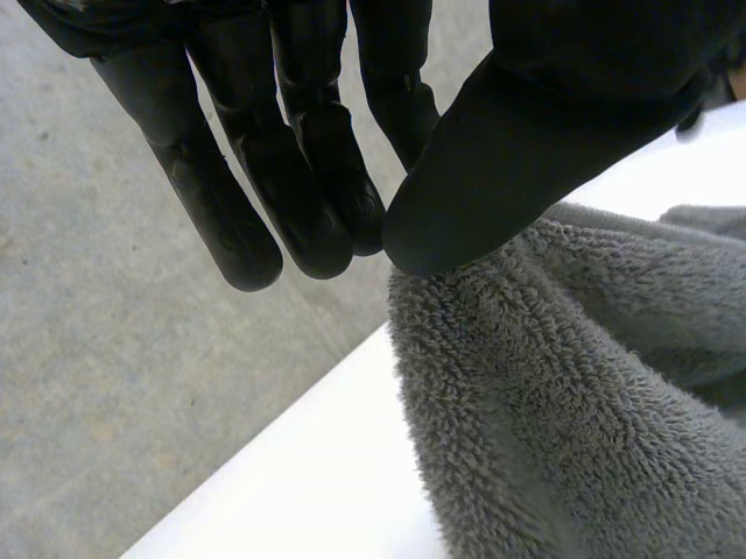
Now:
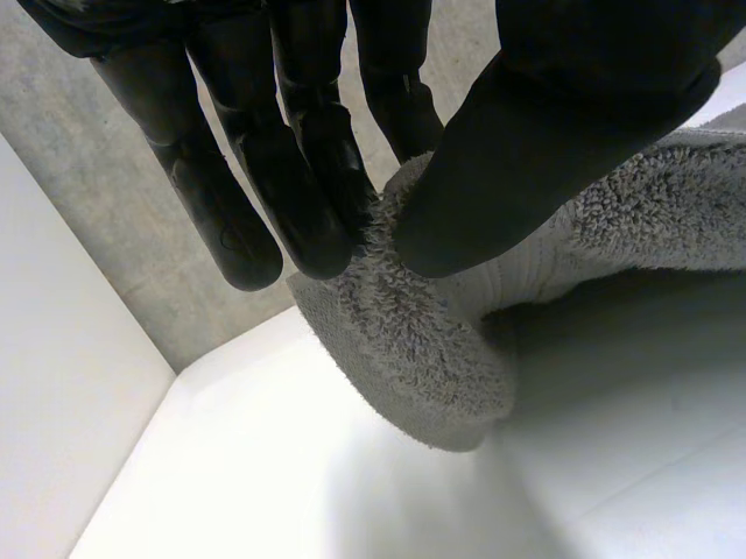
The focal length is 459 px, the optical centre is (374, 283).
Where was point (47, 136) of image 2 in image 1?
out of view
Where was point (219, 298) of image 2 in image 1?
[60, 538]
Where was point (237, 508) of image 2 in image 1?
out of view
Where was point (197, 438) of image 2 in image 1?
out of view
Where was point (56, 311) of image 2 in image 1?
out of view
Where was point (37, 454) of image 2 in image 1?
out of view
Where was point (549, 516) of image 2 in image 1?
out of view
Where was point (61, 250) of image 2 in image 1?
out of view
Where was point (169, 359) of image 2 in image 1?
out of view
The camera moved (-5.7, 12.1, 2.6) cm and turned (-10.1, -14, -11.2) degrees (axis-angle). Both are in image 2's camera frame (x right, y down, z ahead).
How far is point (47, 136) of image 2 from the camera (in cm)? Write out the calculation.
In image 1: out of view, so can't triangulate
Estimated depth ≈ 59.3 cm
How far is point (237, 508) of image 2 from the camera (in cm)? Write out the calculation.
In image 1: out of view, so can't triangulate
Estimated depth ≈ 33.7 cm
